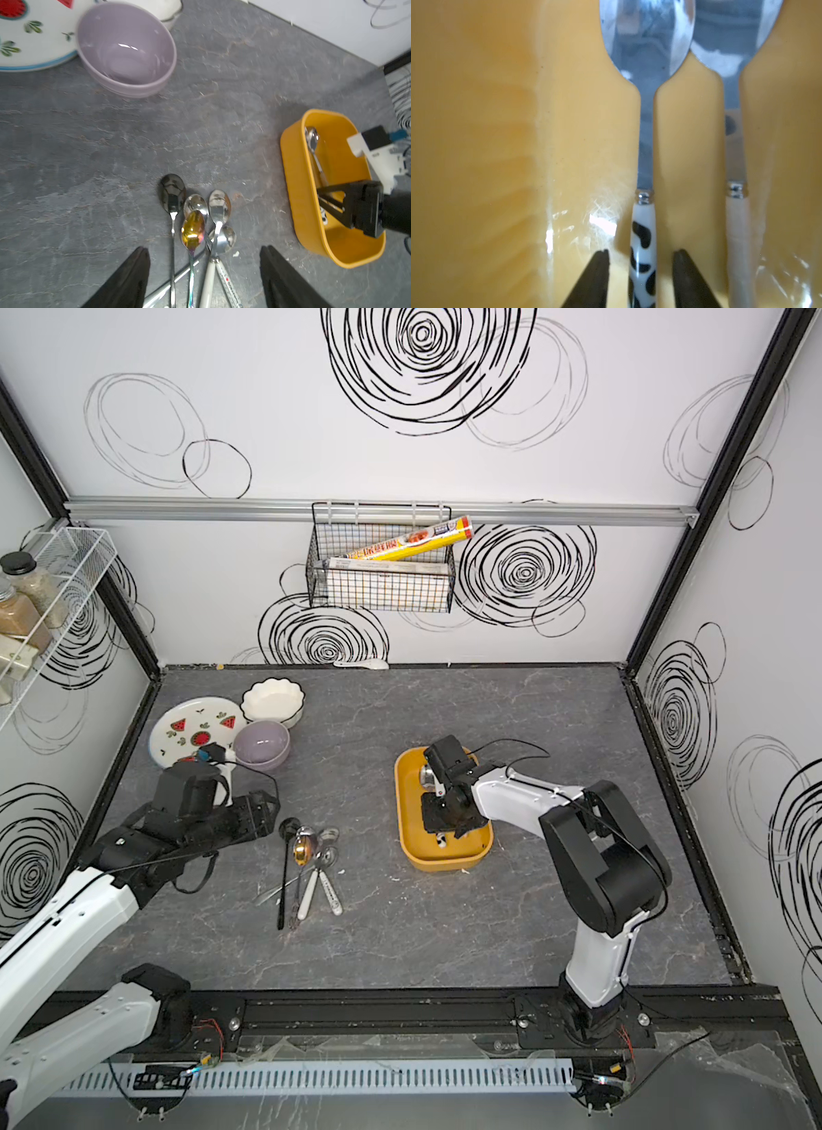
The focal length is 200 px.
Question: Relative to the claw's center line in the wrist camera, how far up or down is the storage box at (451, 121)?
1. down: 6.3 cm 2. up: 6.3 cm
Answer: 2

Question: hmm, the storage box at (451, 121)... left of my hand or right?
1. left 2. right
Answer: 1

